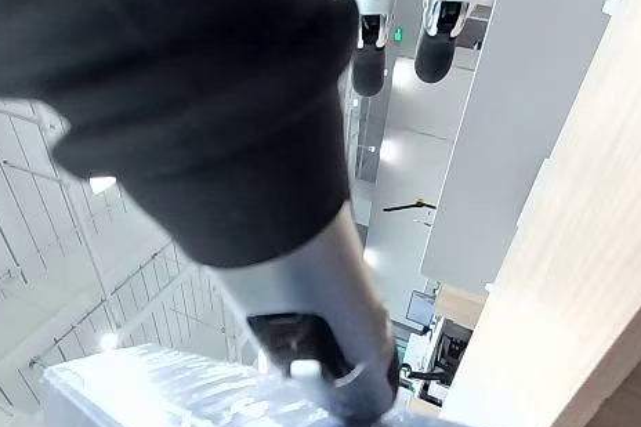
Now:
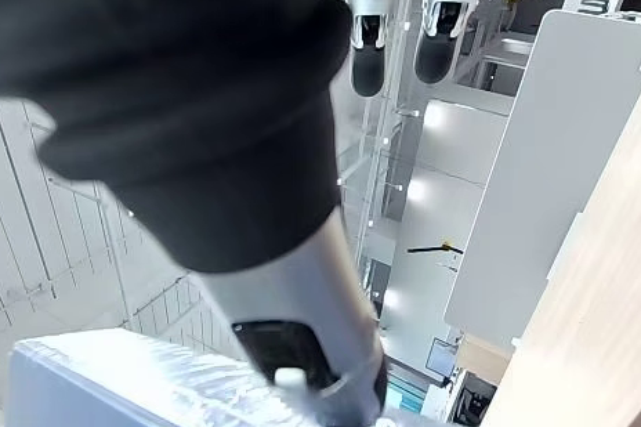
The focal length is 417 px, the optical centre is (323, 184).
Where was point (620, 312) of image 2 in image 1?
[590, 249]
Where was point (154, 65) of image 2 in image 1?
on the gripper
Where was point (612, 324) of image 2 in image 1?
[581, 261]
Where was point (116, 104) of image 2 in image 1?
on the gripper
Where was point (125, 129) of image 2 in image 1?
on the gripper
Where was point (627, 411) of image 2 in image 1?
[600, 344]
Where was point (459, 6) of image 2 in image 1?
on the gripper
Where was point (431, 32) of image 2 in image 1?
on the gripper
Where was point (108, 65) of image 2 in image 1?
on the gripper
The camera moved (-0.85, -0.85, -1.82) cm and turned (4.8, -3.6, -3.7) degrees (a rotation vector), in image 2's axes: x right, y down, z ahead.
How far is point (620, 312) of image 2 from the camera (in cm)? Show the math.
Same point in image 1: (590, 249)
Lens distortion: small
Without the rotation = (590, 249) rotated by (-4.8, 3.6, 3.7) degrees = (628, 308)
Disparity in x = 628 - 620 = 8 px, too small to triangulate
Estimated depth ≈ 30.2 cm
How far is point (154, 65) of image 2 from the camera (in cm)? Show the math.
Same point in image 1: it moves with the camera, so can't triangulate
Estimated depth ≈ 5.0 cm
